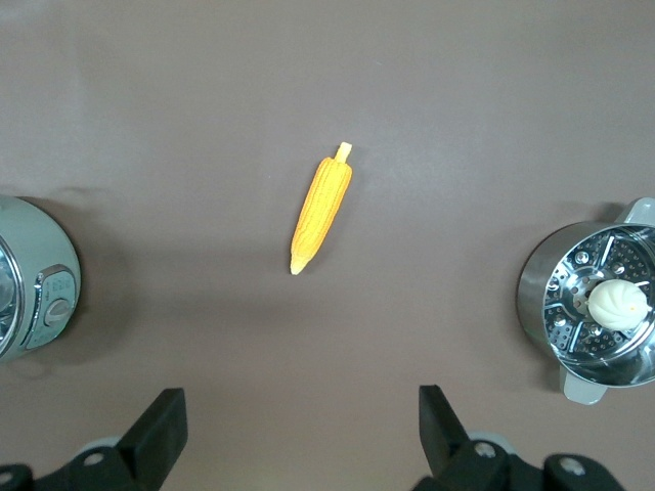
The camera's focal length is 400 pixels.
**Question:** Please report the distance between the fingertips and the corn at (321, 211). Measure in cm. No need to be exact. Write numbers in words.
**Answer:** Forty-three centimetres

